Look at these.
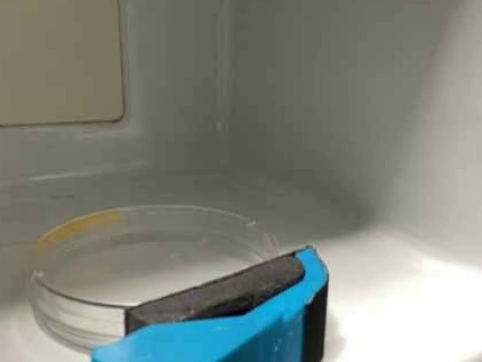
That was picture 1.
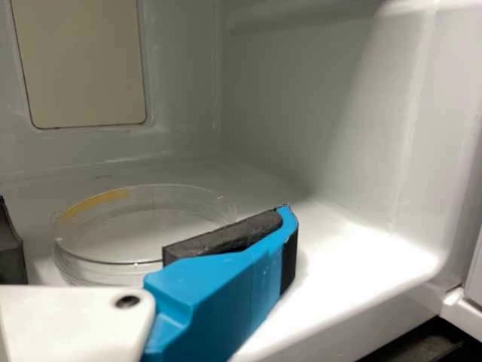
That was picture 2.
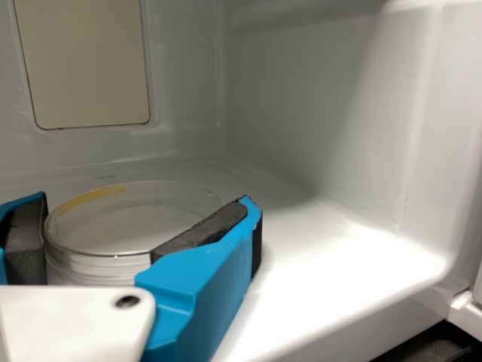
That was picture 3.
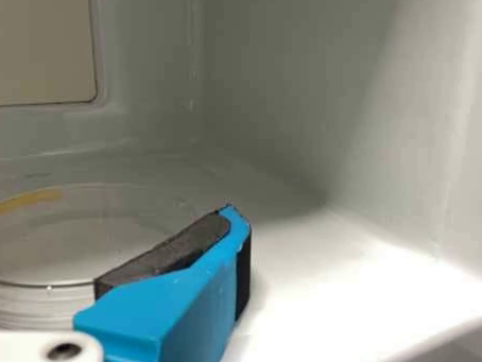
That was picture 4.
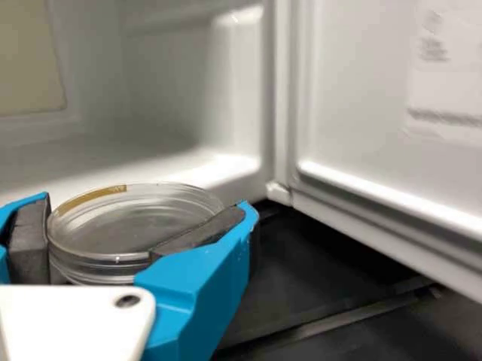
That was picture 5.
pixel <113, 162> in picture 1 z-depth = 35.4 cm.
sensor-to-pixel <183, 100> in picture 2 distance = 34.7 cm.
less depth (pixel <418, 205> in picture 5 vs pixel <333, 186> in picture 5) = Pixel <418, 205> in picture 5.
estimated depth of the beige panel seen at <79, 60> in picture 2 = 29.4 cm.
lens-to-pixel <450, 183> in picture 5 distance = 17.9 cm.
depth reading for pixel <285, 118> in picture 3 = 27.0 cm.
